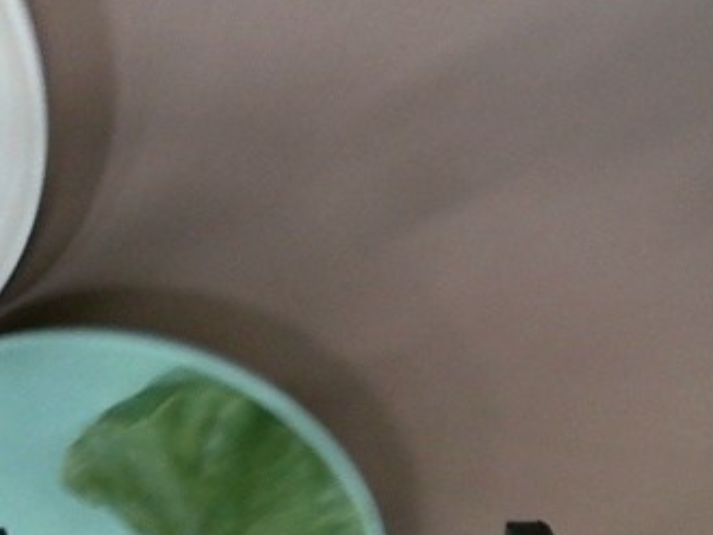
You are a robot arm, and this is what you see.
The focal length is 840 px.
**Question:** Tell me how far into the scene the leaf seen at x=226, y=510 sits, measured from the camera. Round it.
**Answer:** The leaf seen at x=226, y=510 has a depth from the camera of 11 in.

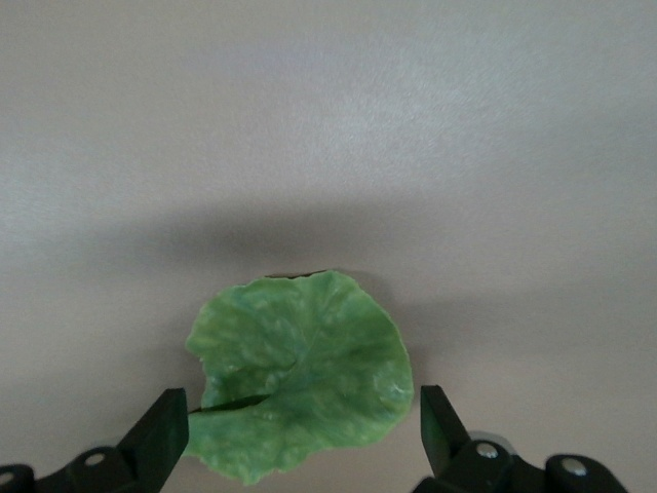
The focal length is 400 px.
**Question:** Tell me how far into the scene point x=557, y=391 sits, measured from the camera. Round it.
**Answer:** Point x=557, y=391 has a depth from the camera of 8 in.

